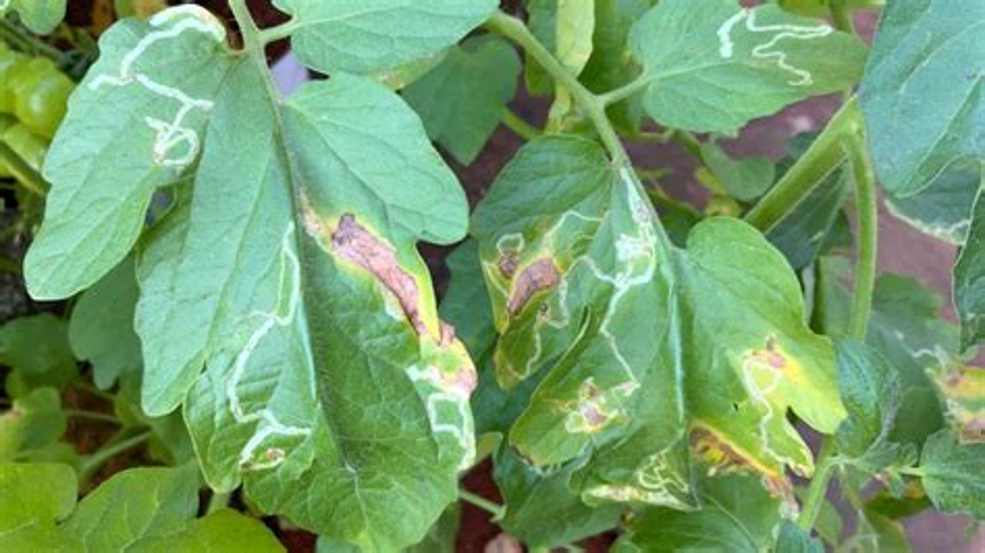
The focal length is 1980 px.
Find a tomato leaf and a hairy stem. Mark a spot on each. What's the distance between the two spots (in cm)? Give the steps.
Tomato leaf: at (643, 333), depth ~ 39.1 cm
Hairy stem: at (582, 102), depth ~ 40.9 cm
Gap across the image ~ 4.8 cm
Depth gap = 40.9 - 39.1 = 1.8 cm
Straight-line distance = sqrt(gap across the image**2 + depth gap**2) = sqrt(4.8**2 + 1.8**2) = 5.1 cm
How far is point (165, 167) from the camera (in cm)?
35.0
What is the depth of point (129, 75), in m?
0.349
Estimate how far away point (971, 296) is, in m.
0.364
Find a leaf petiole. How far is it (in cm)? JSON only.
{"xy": [863, 233], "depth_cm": 41.8}
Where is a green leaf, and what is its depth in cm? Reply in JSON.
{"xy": [312, 312], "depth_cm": 35.6}
